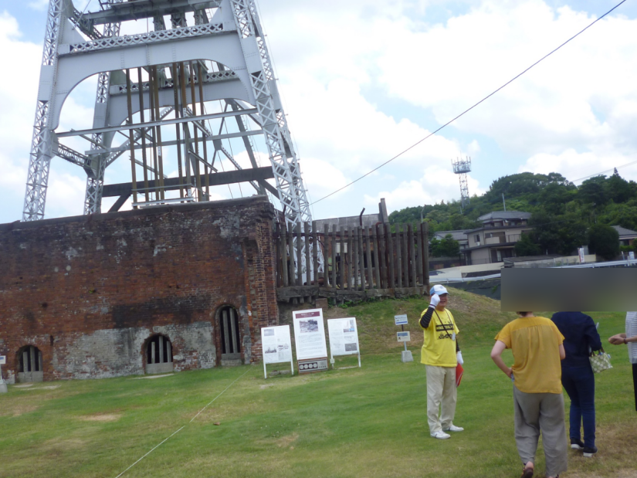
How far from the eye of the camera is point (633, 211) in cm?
5285

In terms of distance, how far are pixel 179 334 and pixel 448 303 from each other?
7204mm

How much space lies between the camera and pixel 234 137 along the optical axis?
25051 mm

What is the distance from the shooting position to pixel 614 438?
5734 millimetres

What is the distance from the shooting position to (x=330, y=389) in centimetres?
1009

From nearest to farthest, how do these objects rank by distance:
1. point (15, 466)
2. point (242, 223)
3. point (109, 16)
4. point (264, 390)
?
point (15, 466) → point (264, 390) → point (242, 223) → point (109, 16)

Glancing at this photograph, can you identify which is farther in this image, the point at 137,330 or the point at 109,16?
the point at 109,16

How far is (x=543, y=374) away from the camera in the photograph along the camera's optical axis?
16.1 feet

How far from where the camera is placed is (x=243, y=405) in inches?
378

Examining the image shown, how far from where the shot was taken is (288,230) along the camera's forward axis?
1777 cm

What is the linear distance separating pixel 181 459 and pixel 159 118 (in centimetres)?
2256

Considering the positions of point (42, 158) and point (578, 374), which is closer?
point (578, 374)

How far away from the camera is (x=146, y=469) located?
20.6 ft

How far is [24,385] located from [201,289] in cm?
519

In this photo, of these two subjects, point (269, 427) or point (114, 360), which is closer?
point (269, 427)

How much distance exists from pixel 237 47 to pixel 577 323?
18109mm

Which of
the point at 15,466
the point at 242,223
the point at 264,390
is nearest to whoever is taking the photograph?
the point at 15,466

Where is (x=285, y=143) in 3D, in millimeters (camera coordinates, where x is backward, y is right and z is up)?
(-20847, -1177, 3380)

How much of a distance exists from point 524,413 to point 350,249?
11.8m

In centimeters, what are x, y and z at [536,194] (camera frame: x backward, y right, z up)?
(-7489, 2732, 554)

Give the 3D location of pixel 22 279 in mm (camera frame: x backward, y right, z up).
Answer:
(-15802, -7951, -1100)

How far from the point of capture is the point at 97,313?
1541 cm

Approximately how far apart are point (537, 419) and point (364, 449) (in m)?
2.00
